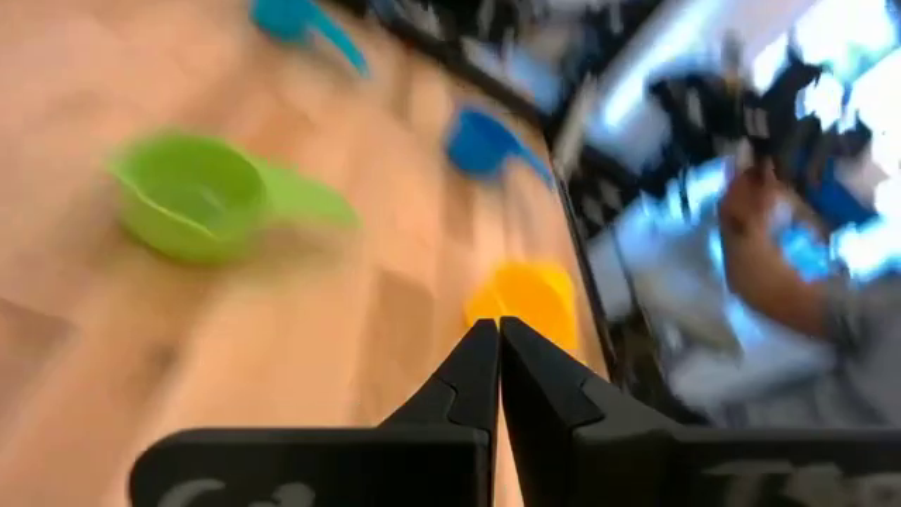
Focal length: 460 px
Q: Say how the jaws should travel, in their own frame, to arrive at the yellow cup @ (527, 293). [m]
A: 0.041 m to the right, then 0.081 m down, then 0.206 m forward.
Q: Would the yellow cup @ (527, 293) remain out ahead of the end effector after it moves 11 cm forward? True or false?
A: true
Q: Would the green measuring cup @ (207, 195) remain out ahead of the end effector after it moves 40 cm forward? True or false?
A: false
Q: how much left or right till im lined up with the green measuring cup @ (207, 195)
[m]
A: 0.161 m to the left.
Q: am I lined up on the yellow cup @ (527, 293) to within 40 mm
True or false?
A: false
